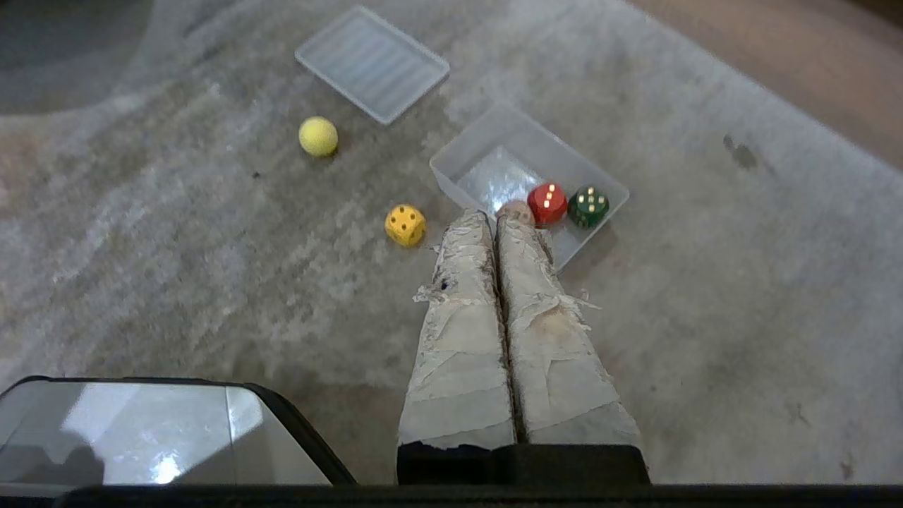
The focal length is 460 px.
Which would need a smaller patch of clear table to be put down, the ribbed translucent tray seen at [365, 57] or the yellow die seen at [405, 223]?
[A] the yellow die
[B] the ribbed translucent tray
A
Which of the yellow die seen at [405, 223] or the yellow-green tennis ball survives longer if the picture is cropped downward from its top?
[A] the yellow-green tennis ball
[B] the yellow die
B
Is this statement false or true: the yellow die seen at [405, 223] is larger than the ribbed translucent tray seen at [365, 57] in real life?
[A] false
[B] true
A
